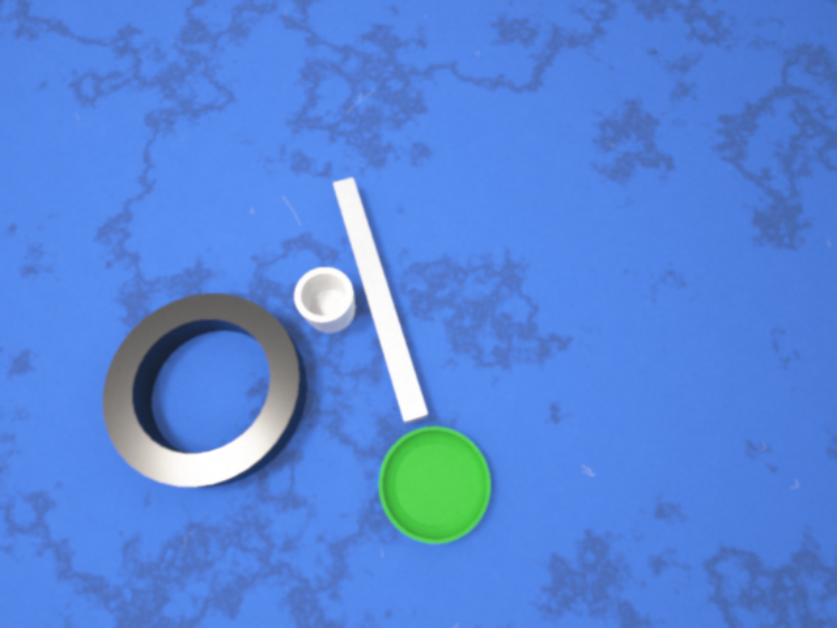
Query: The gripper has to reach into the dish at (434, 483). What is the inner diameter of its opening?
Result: 5.7 centimeters.
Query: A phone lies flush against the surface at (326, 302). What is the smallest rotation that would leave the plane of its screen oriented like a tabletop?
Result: 0 degrees.
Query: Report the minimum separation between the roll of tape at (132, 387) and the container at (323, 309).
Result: 1.3 centimeters.
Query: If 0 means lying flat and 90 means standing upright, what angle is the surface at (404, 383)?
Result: 0 degrees.
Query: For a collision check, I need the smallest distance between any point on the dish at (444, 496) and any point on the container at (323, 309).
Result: 7.5 centimeters.
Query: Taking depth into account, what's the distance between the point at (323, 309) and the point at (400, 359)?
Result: 6.0 centimeters.
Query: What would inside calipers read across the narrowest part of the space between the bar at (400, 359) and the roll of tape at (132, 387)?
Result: 4.8 centimeters.
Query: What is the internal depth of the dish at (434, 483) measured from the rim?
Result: 0.8 centimeters.
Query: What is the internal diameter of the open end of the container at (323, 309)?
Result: 2.7 centimeters.
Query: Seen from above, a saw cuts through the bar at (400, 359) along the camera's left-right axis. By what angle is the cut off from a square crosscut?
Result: 16 degrees.
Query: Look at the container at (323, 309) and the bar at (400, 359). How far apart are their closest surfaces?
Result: 0.8 centimeters.
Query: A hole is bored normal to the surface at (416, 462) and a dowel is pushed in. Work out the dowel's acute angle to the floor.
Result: 90 degrees.
